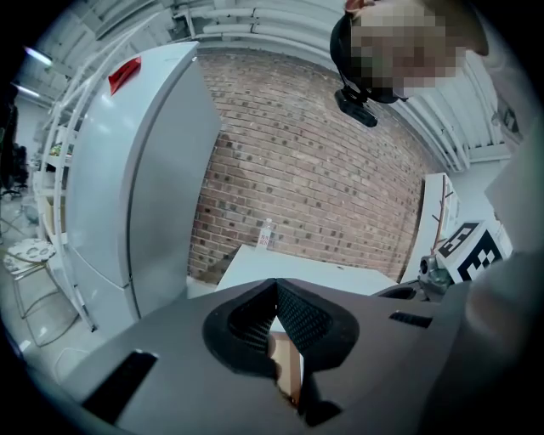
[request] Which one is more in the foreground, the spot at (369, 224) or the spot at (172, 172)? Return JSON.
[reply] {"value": "spot at (172, 172)"}
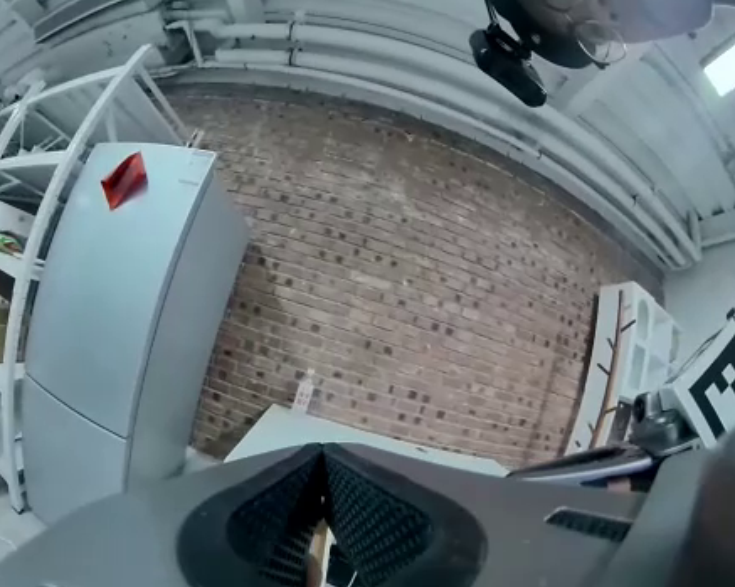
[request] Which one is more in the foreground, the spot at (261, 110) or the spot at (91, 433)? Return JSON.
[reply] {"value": "spot at (91, 433)"}
